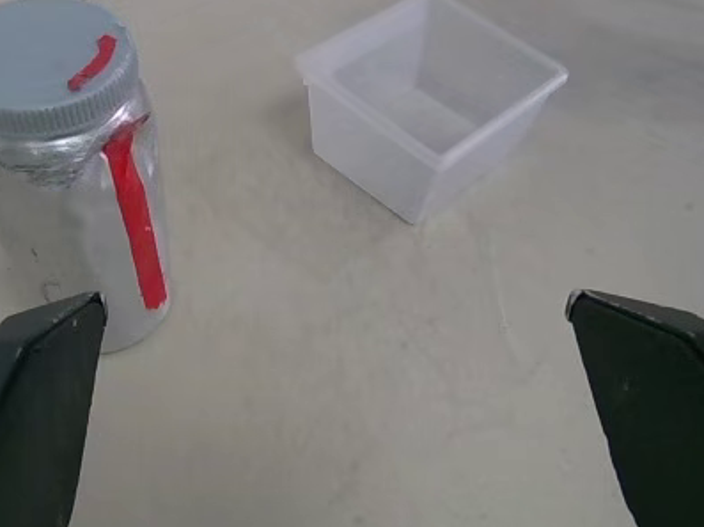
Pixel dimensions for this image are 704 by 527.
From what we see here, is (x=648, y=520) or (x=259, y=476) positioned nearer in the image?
(x=648, y=520)

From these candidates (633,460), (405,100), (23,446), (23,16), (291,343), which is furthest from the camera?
(405,100)

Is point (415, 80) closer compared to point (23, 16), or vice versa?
point (23, 16)

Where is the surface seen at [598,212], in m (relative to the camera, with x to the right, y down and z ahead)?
(0.105, -0.022, 0.316)

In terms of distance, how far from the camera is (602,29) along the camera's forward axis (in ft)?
1.319

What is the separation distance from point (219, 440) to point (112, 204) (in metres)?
0.085

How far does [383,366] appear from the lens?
25.1 centimetres

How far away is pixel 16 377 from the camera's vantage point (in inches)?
2.63

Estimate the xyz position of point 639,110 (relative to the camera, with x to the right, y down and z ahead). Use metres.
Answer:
(0.140, -0.075, 0.363)

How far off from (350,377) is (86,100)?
0.130 m

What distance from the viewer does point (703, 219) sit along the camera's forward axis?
0.320 m

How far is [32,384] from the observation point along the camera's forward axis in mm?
70

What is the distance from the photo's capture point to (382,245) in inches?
11.29

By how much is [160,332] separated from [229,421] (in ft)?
0.141

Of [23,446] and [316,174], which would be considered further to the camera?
[316,174]

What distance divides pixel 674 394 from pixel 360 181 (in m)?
0.226

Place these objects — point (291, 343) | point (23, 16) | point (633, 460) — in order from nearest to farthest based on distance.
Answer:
1. point (633, 460)
2. point (23, 16)
3. point (291, 343)

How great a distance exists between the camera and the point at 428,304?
271 millimetres

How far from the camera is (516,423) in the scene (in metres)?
0.245

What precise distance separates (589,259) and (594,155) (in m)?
0.066

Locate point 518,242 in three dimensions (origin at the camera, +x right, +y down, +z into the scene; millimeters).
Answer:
(68, -9, 298)

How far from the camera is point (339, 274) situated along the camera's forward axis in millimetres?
275

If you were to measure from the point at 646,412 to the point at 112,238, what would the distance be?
0.158 metres
